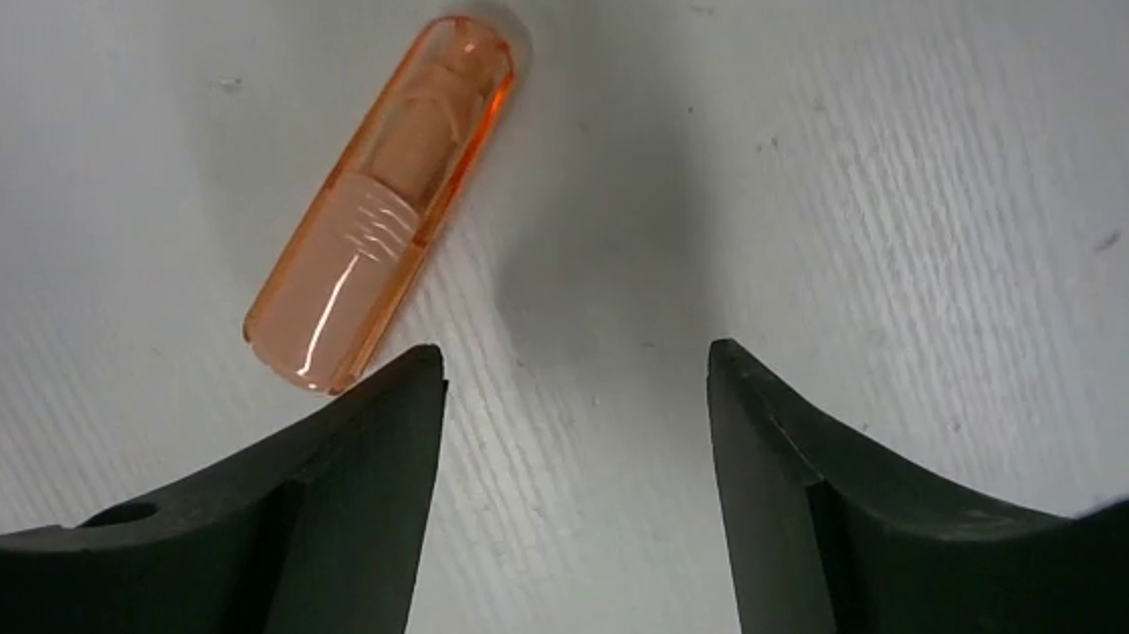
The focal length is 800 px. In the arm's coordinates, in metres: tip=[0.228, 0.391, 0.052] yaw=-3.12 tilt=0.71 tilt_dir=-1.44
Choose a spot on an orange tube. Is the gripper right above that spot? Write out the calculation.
Orange tube: pixel (338, 285)
Spot straight below the gripper: (589, 328)
Offset right in the image ≈ -0.050 m
Offset up in the image ≈ 0.012 m
Image right, in the arm's axes = (cos(yaw), sin(yaw)) = (cos(-3.12), sin(-3.12)) = (-1.000, -0.022)
Image up, in the arm's axes = (-sin(yaw), cos(yaw)) = (0.022, -1.000)
Move = offset right · image right + offset up · image up = -0.050 · (-1.000, -0.022) + 0.012 · (0.022, -1.000) = (0.050, -0.011) m
New position = tip + move = (0.228, 0.391) + (0.050, -0.011) = (0.278, 0.380) m
Distance to move = √(0.050² + (-0.011)²) = 0.051 m
Lined up (within 0.02 m)? 0.051 ≥ 0.02, so no
